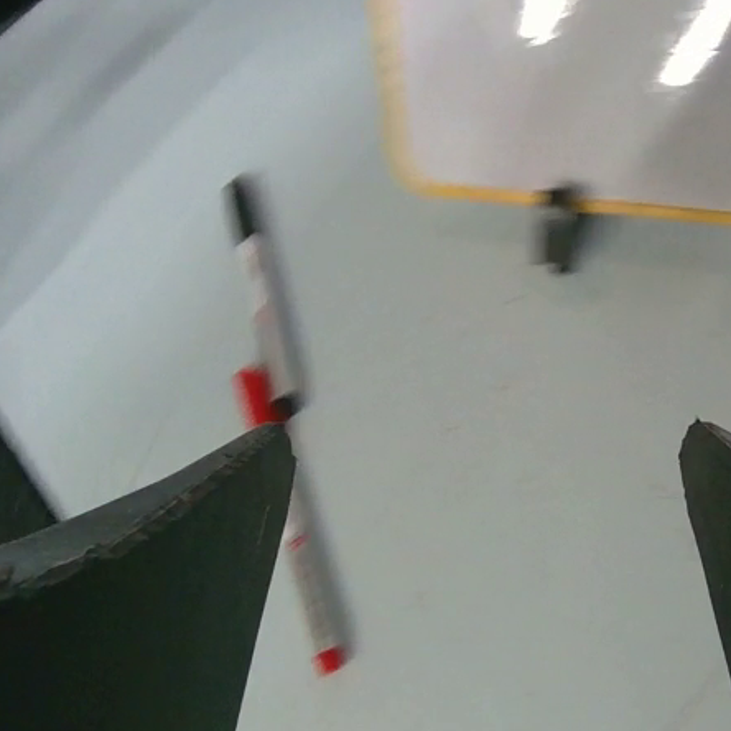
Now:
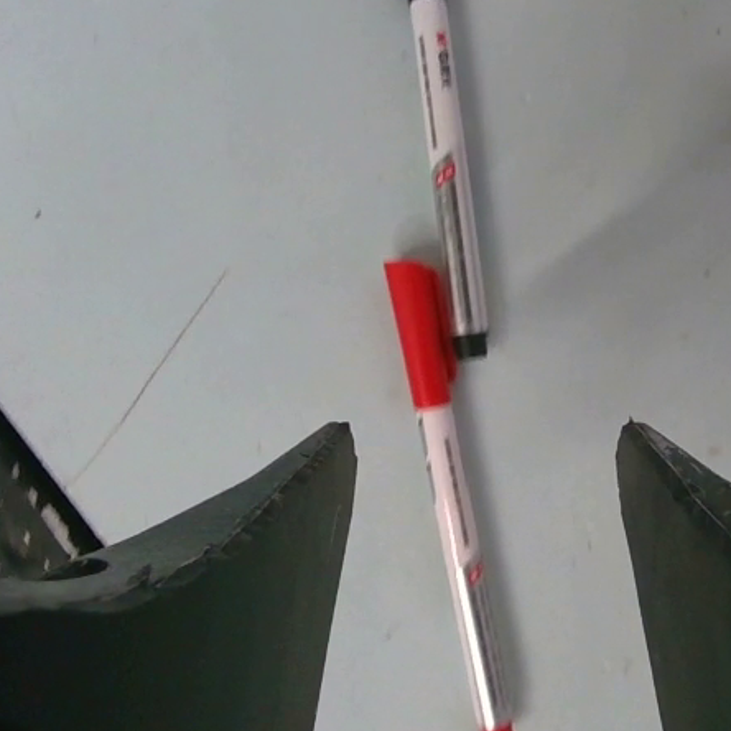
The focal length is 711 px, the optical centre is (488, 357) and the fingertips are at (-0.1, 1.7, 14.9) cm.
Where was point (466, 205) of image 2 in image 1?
[275, 328]
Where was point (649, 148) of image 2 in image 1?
[376, 264]
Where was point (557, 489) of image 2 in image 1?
[358, 480]
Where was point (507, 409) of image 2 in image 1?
[320, 439]
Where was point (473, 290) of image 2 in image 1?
[283, 372]
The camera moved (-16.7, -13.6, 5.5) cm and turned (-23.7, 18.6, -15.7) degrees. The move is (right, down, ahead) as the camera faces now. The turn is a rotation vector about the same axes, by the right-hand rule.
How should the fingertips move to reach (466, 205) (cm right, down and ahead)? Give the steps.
Match in image 1: (275, 328)
Lens distortion: small
With the camera's turn undone = (275, 328) rotated by (23.7, -18.6, 15.7) degrees = (-1, -147)
Disparity in x = -1 - 466 = -467 px
Pixels from centre = -1 - 488 = -489 px
Depth = (focal length * move right - pixels from centre * move ahead) / disparity = (711 * (-16.7) - (-489) * 5.5) / (-467) = (-11873.7 - (-2689.5)) / (-467) = -9184.2 / (-467) = 19.7 cm
Right of the camera = (x - centre x) * depth / focal length = (466 - 488) * 19.7 / 711 = -0.6 cm
Down from the camera = (y - centre y) * depth / focal length = (205 - 357) * 19.7 / 711 = -4.2 cm
Offset = (right, down, depth) - fingertips = (-0.6, -4.2, 19.7) - (-0.1, 1.7, 14.9) = (-0.5, -5.9, 4.8) cm
Between the fingers? no
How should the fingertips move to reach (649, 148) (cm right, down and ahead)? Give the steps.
Match in image 1: (376, 264)
Lens distortion: small
With the camera's turn undone = (376, 264) rotated by (23.7, -18.6, 15.7) degrees = (160, -182)
Disparity in x = 160 - 649 = -489 px
Pixels from centre = 160 - 488 = -328 px
Depth = (focal length * move right - pixels from centre * move ahead) / disparity = (711 * (-16.7) - (-328) * 5.5) / (-489) = (-11873.7 - (-1804)) / (-489) = -10069.7 / (-489) = 20.6 cm
Right of the camera = (x - centre x) * depth / focal length = (649 - 488) * 20.6 / 711 = 4.7 cm
Down from the camera = (y - centre y) * depth / focal length = (148 - 357) * 20.6 / 711 = -6.1 cm
Offset = (right, down, depth) - fingertips = (4.7, -6.1, 20.6) - (-0.1, 1.7, 14.9) = (4.8, -7.8, 5.7) cm
Between the fingers? no
